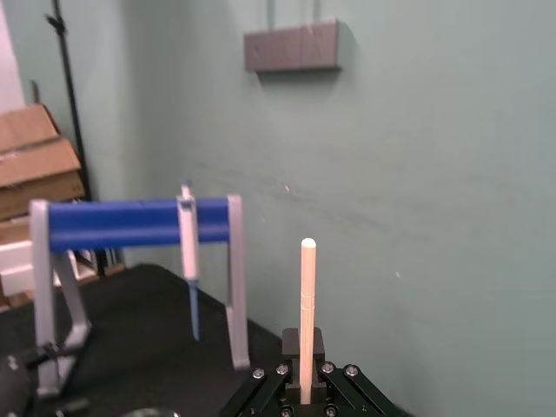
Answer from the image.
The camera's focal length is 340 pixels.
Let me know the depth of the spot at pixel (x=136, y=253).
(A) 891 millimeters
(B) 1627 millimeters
B
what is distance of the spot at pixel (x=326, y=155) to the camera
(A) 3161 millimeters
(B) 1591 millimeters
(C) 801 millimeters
C
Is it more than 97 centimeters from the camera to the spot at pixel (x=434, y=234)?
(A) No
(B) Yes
A
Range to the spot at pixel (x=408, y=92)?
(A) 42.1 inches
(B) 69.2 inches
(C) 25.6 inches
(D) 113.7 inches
C
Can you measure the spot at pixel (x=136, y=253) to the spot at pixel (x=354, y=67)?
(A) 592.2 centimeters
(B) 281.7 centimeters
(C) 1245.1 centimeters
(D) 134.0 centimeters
D
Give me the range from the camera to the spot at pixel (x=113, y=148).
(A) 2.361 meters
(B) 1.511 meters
B
